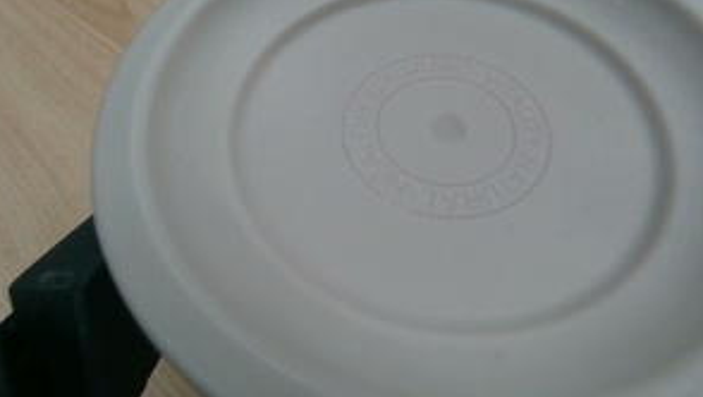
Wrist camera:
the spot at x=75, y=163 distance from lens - 17.4 cm.
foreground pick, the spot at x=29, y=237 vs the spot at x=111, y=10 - The spot at x=29, y=237.
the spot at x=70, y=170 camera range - 17.3 cm.
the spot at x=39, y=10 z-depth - 21.6 cm.
